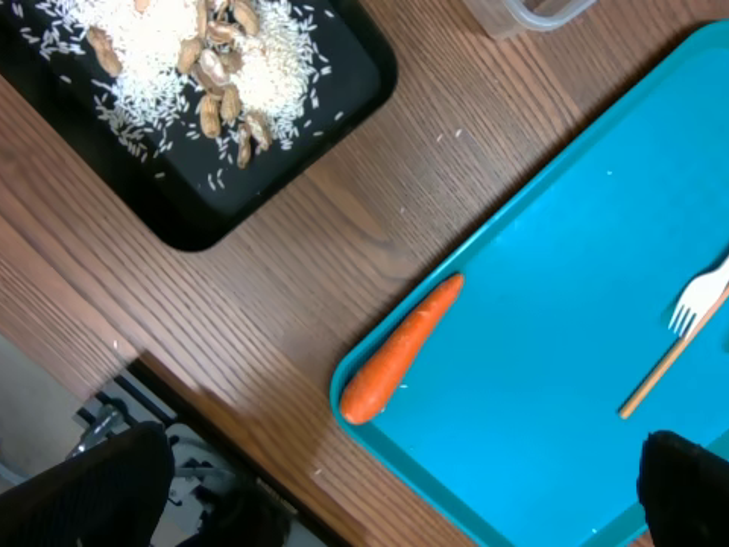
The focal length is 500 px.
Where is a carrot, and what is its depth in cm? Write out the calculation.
Location: (377, 380)
Opposite edges: (348, 419), (457, 273)
Apparent size = √((457 - 348)² + (419 - 273)²) = 182 px
Real size ≈ 13.4 cm
Distance from the camera = focal length · real size / apparent size = 500 · 13.4 / 182 = 36.8 cm
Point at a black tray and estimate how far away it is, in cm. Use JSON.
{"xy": [187, 210], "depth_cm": 34.2}
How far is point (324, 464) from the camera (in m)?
0.403
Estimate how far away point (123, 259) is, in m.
0.347
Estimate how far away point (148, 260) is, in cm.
34.9
